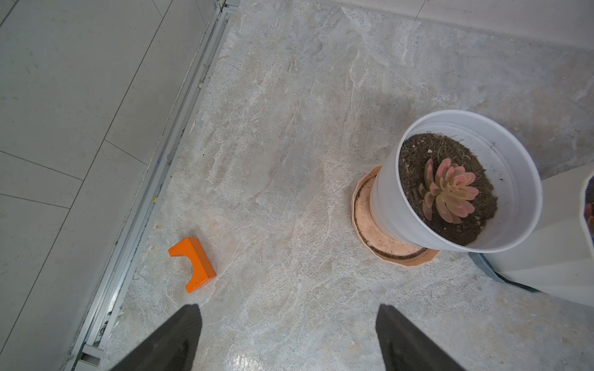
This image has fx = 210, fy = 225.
Would you say the pink succulent near (450,190) is behind the surface at (519,277), depth-wise, from the camera's view? Write 1 for yes and 0 for no. 0
does the surface at (153,228) sit closer to the lens than the surface at (503,89) does
Write 1 for yes and 0 for no. 1
Check whether the distance from the camera to the surface at (69,176) is below 0.1 metres. Write 1 for yes and 0 for no. 0
How far is the surface at (500,298) from me, looking through this camera? Measure in metres. Leave out the unit. 0.28
If I'm looking through this camera, how far away is the surface at (459,241)? Measure in metres. Leave out the unit. 0.22
Find the depth of the surface at (90,248). Measure in metres. Leave out the unit. 0.30
What is the direct line distance between the pink succulent near (450,190) and the surface at (459,241)? Measure in metres. Leave out the unit. 0.05
